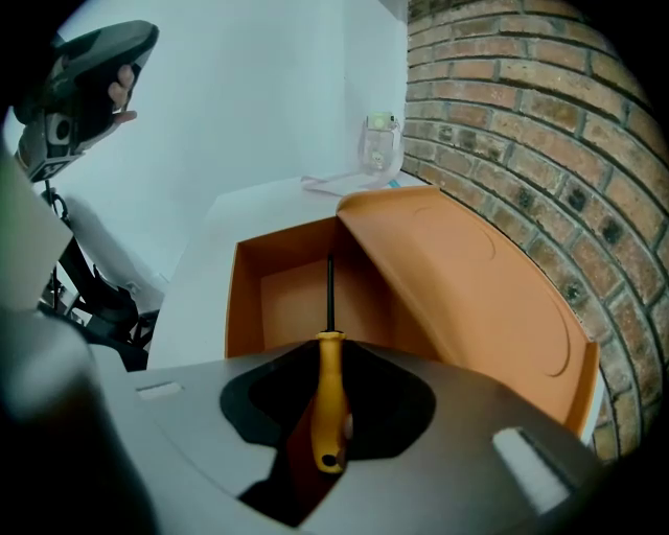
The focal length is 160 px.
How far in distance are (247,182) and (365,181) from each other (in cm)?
34.8

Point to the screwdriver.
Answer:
[329, 406]

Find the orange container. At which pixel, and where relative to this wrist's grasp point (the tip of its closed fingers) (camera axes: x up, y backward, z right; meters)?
(283, 298), offset (0.017, -0.052, -0.045)

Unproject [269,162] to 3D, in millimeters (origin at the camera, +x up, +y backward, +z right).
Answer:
(298, -391, -188)

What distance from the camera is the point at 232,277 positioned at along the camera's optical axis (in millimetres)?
107

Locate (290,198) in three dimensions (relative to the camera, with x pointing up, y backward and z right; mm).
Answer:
(152, -334, -99)

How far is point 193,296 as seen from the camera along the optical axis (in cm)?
16.1

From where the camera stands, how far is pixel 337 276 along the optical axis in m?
0.175

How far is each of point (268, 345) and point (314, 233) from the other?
0.117 metres

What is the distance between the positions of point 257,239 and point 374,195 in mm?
123

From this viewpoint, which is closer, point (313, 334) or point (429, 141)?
point (313, 334)

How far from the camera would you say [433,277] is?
0.094 meters

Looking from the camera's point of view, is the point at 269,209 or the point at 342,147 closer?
the point at 269,209

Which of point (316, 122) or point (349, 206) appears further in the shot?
point (316, 122)

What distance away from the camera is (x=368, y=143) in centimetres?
36.6

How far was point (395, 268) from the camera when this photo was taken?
3.97 inches

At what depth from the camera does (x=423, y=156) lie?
1.211ft

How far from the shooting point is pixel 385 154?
1.202 feet

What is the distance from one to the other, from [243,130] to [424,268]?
1.714 feet
